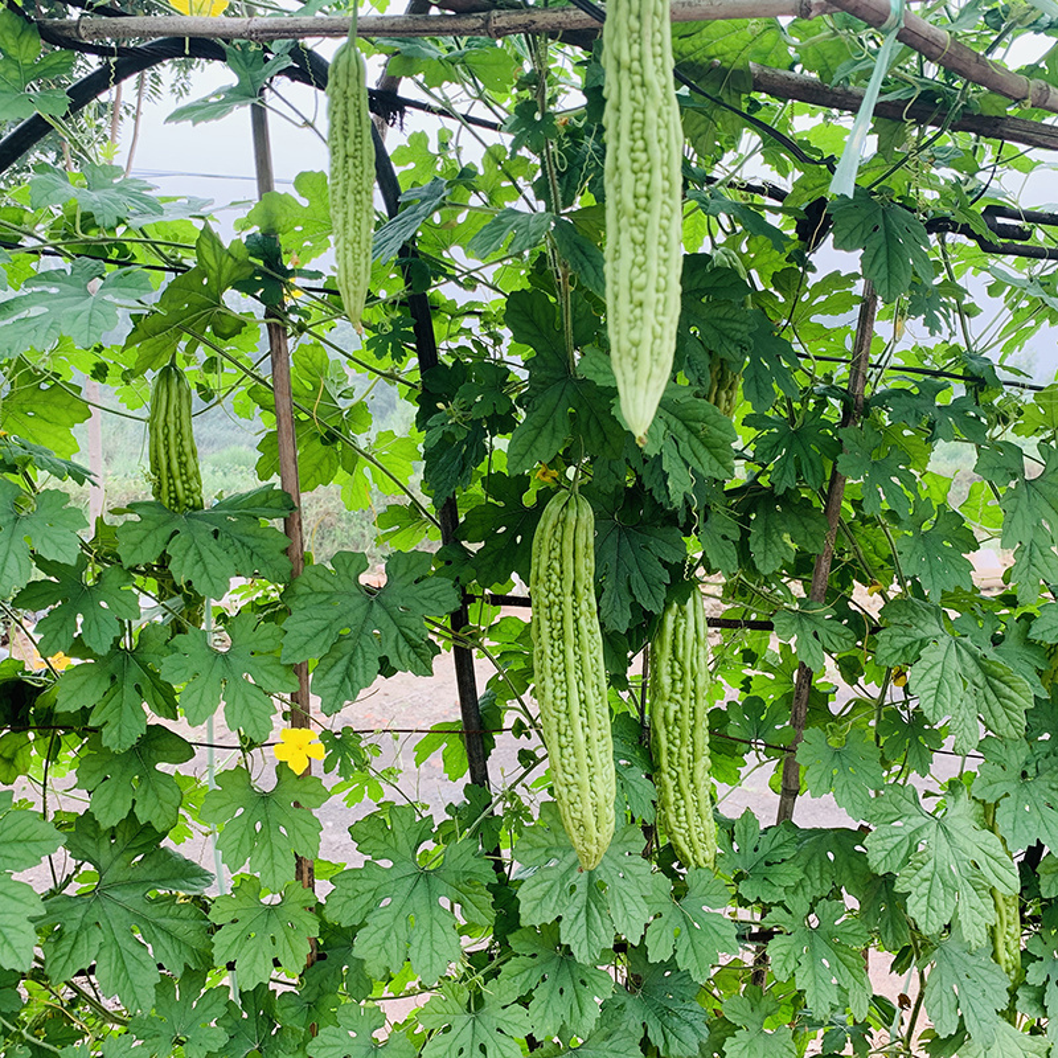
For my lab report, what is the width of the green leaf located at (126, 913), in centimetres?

15.7 centimetres.

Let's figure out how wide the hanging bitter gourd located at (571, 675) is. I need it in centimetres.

5.3 centimetres.

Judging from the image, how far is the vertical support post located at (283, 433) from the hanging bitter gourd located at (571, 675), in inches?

14.0 inches.

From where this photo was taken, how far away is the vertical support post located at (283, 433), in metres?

1.202 metres.

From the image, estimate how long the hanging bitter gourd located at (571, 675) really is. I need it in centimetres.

30.1 centimetres.

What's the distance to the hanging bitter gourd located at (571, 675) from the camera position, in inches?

41.8 inches.

